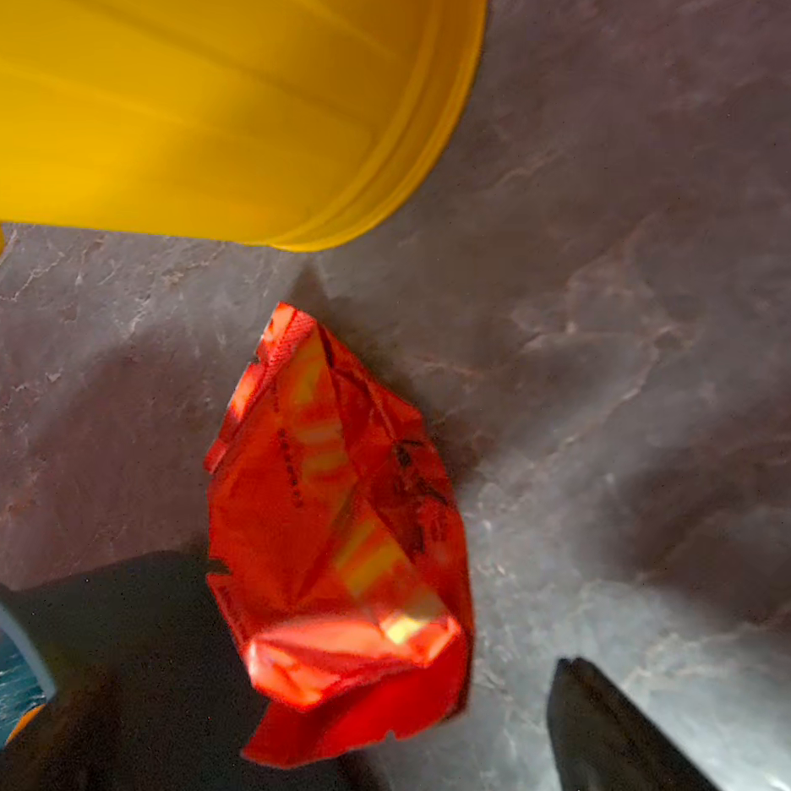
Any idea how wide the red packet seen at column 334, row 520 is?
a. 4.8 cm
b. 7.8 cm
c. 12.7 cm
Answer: a.
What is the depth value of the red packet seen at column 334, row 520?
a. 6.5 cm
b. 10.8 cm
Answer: b.
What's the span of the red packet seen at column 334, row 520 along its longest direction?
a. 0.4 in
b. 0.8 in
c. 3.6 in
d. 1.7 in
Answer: c.
